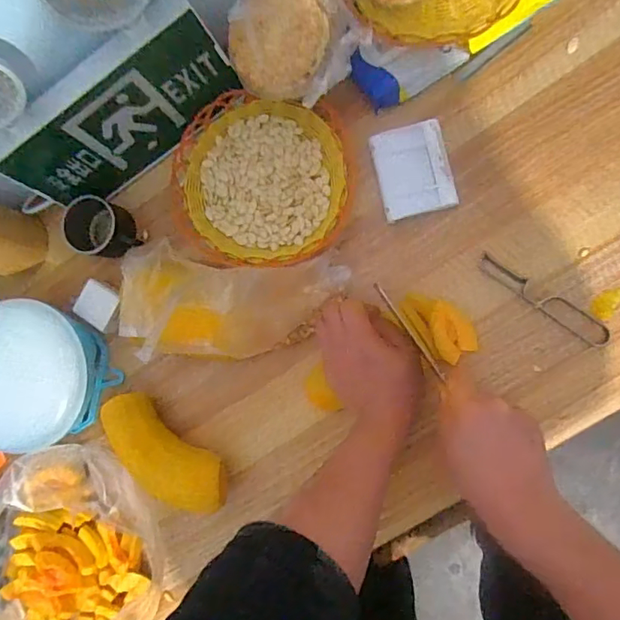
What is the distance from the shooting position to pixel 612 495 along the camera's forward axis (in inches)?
47.41

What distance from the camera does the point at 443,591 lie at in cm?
127.5

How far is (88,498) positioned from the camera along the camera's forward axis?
0.598m

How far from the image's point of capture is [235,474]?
24.03 inches

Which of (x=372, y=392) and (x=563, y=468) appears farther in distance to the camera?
(x=563, y=468)

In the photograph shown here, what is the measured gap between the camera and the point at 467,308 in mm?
554

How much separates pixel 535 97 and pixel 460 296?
0.230m

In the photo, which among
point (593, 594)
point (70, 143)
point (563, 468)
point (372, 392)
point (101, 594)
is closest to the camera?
point (593, 594)

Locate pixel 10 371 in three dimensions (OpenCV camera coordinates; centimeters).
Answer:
(-36.7, 7.6, 62.0)

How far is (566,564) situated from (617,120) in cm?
44.1

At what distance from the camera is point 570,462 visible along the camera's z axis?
1.226 m

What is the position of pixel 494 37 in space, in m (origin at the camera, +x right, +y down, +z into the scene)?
(0.200, -0.296, 0.548)

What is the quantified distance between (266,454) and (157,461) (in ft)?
0.412

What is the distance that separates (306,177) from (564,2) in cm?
33.3

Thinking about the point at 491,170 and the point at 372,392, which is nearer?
the point at 372,392

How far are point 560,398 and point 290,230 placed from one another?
34.5 centimetres

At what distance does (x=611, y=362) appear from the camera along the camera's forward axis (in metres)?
0.526

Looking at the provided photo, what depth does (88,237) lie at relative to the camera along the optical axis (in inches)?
25.04

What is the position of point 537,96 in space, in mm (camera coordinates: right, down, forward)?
(248, -232, 549)

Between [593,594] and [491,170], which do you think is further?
[491,170]

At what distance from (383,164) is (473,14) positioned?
0.169 m

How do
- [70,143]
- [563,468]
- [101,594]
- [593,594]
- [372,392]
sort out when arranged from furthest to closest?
[563,468] → [101,594] → [70,143] → [372,392] → [593,594]

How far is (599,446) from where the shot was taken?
3.971 feet
